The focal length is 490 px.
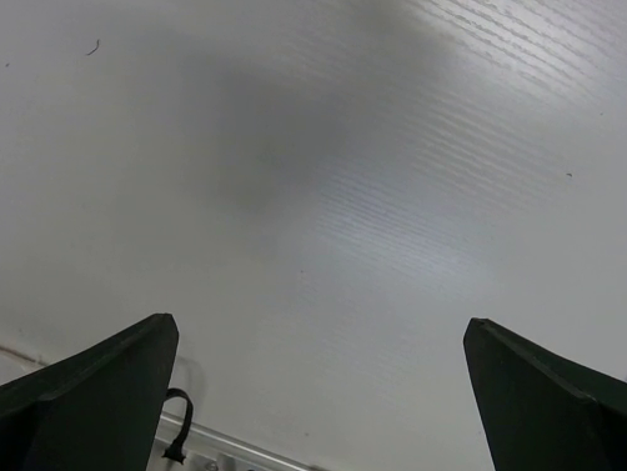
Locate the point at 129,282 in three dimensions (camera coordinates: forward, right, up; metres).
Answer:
(0.318, -0.119, -0.031)

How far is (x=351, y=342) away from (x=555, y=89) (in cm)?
18.6

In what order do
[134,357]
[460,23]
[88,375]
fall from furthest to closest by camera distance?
[460,23], [134,357], [88,375]

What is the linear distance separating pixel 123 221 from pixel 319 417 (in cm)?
19.2

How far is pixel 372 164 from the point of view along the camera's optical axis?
26.2 cm

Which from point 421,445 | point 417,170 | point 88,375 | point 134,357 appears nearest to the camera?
point 88,375

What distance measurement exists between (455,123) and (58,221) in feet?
0.785

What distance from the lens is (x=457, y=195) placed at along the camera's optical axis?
0.264m

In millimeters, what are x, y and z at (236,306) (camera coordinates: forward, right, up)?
(316, -49, -46)

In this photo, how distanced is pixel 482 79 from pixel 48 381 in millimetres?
221

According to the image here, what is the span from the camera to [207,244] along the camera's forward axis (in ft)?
0.975

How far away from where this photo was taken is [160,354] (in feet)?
0.447

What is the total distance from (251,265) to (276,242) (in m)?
0.023

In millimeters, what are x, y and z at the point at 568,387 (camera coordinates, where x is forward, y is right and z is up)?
(87, 47, -28)

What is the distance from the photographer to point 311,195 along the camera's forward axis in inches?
10.81

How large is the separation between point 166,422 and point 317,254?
188 millimetres

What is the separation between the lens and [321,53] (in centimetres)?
24.1

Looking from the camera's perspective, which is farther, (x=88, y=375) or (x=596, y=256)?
(x=596, y=256)

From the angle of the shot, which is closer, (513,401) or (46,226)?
(513,401)

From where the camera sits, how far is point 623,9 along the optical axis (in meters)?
0.217

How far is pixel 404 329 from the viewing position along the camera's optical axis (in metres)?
0.308

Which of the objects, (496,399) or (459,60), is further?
(459,60)

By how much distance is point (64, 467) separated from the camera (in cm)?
8.5
